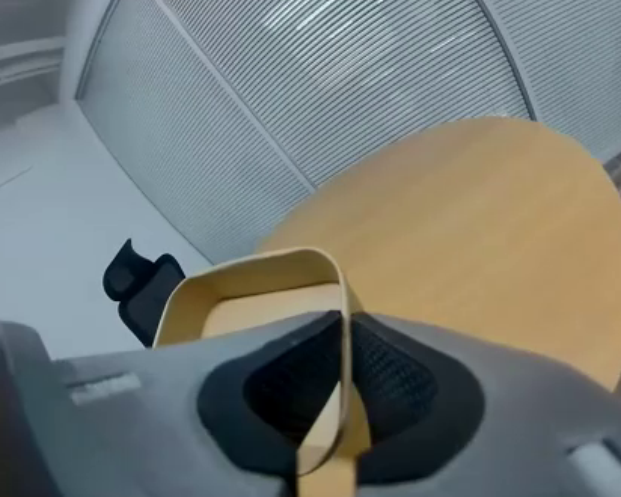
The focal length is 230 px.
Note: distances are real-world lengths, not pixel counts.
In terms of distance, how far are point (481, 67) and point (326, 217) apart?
3.149ft

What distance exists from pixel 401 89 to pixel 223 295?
105.4 centimetres

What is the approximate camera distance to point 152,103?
3.625ft

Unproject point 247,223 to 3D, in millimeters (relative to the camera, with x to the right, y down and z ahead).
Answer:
(-412, -156, 1488)

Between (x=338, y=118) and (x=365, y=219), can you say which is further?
(x=338, y=118)

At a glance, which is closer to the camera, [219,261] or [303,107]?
[303,107]

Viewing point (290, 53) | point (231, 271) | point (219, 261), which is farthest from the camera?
point (219, 261)

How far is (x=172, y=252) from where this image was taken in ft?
5.636

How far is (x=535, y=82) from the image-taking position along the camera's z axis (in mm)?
564

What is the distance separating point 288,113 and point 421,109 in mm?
637

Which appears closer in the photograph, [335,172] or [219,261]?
[335,172]

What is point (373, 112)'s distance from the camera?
2.918ft

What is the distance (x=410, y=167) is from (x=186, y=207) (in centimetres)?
156.1

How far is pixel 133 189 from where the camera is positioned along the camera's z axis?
1.590 m

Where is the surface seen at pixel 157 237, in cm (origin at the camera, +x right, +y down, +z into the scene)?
(-119.8, -5.0, 166.0)

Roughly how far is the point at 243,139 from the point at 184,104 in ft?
1.402

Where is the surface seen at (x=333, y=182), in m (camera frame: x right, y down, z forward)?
(0.103, -0.294, 0.994)

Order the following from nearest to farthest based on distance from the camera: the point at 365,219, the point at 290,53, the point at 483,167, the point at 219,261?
1. the point at 483,167
2. the point at 365,219
3. the point at 290,53
4. the point at 219,261

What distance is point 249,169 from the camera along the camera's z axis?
1.214 metres

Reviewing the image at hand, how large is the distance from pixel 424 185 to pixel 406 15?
2.708ft

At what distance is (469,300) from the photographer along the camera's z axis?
0.742 ft

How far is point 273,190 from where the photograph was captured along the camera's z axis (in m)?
1.259

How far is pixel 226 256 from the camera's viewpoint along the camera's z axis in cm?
178.6
